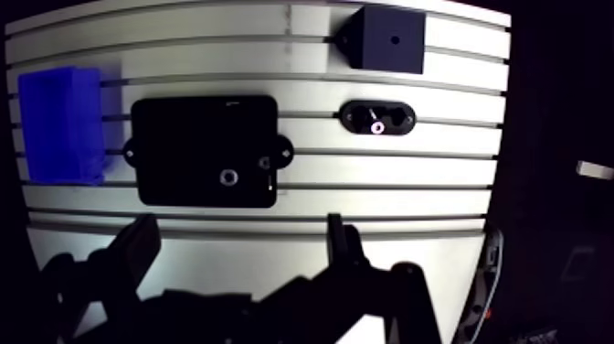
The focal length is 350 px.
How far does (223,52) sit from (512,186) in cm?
163.9

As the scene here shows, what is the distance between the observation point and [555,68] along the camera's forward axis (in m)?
1.351

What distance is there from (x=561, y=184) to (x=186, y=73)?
1983 mm

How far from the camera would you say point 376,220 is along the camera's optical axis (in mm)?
513

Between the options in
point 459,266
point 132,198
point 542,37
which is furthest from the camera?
point 542,37

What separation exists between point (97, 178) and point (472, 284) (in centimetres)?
64.4

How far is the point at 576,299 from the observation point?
189.8cm

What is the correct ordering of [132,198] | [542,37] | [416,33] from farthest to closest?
1. [542,37]
2. [132,198]
3. [416,33]

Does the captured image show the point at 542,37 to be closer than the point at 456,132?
No

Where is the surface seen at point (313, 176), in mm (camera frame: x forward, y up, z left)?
(485, 7, -14)

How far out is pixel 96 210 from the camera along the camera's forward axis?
488mm

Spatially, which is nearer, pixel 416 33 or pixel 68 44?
pixel 416 33

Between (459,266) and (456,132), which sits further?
(459,266)

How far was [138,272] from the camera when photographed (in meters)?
0.142

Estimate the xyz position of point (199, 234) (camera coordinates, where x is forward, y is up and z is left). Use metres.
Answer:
(0.505, -0.079, 0.155)

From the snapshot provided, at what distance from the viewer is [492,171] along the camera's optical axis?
0.496 meters

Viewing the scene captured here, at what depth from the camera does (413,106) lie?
459 millimetres

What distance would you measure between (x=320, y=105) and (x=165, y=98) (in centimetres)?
20.8

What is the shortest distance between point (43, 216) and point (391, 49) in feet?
1.973

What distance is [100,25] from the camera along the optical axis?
15.56 inches

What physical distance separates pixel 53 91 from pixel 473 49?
2.025 ft

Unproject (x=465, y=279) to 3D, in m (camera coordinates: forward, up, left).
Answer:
(0.549, -0.171, -0.283)

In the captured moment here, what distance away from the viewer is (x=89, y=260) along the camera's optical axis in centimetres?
11.9
